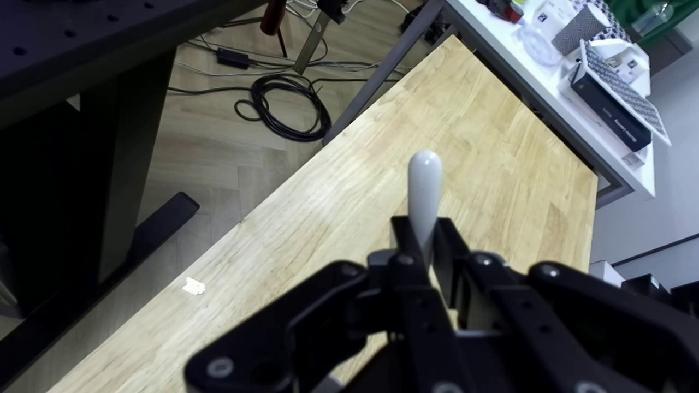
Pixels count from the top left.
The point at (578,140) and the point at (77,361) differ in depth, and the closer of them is the point at (77,361).
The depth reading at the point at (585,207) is 90.1 centimeters.
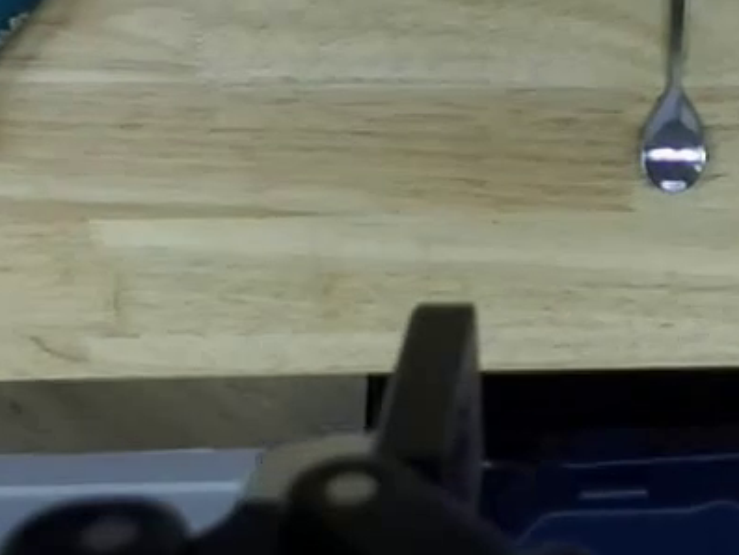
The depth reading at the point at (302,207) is 53.4 centimeters.
